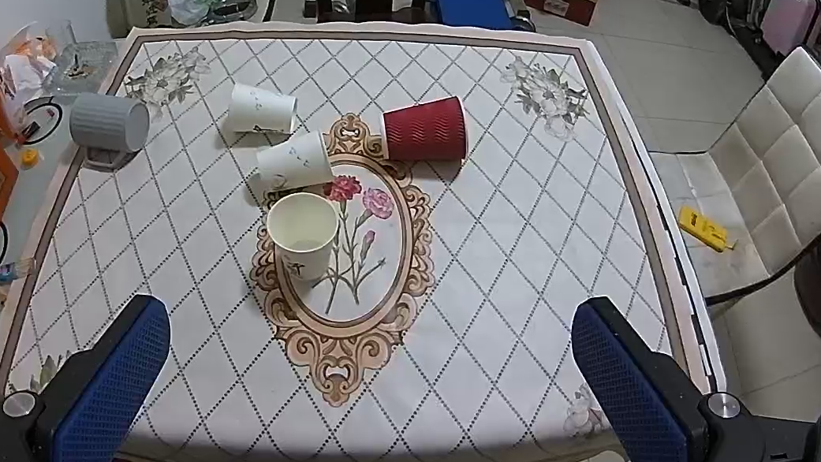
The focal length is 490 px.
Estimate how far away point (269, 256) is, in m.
0.57
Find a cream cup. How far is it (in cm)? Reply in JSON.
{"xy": [302, 232], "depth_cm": 51.4}
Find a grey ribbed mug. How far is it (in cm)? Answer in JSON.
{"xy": [108, 121], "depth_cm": 61.3}
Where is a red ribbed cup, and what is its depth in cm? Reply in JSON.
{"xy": [426, 128], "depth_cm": 62.1}
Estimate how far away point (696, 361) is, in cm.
47.0
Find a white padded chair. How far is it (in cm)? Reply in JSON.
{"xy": [782, 169], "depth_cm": 83.6}
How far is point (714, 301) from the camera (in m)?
0.85
